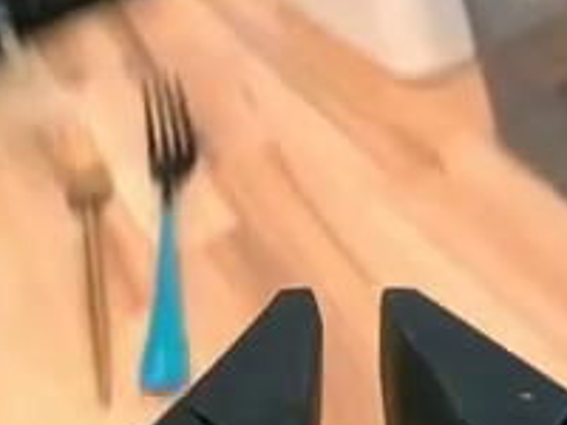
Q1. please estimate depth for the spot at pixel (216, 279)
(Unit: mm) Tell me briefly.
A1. That's 409 millimeters.

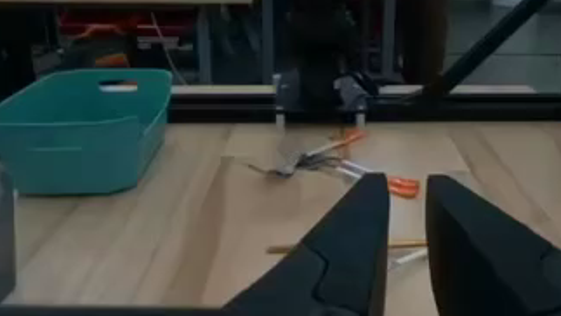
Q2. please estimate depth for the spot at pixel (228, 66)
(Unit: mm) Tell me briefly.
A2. That's 3283 millimeters.

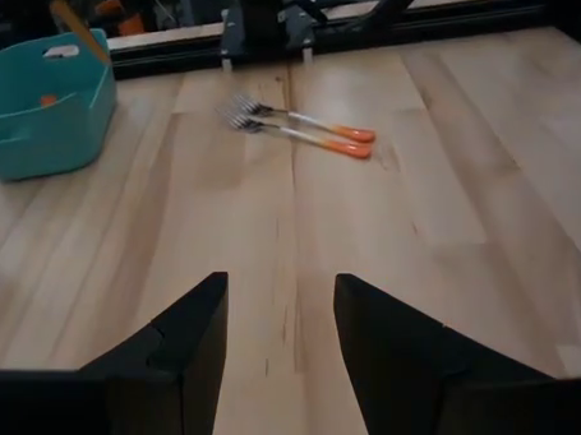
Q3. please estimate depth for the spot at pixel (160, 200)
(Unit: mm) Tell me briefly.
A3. That's 363 millimeters.

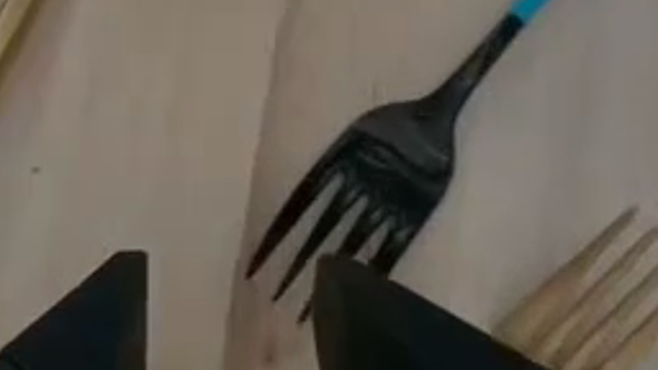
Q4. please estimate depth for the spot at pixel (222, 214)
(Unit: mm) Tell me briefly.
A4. That's 179 millimeters.

